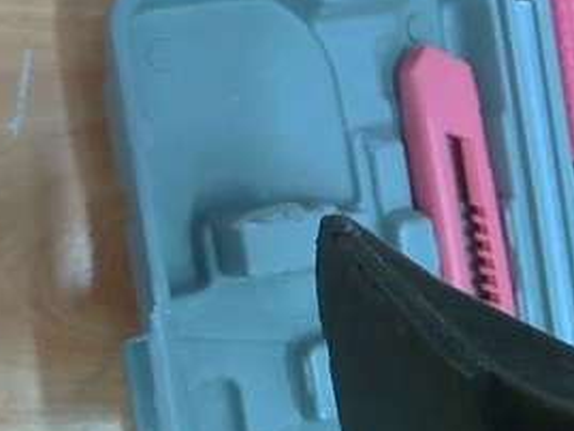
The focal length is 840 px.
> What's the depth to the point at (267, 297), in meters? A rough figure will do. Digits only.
0.23
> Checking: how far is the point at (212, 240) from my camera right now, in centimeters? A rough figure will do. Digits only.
22
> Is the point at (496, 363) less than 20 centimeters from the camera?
Yes
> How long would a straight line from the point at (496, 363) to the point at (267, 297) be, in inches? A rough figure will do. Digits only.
6
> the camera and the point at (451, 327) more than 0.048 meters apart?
Yes
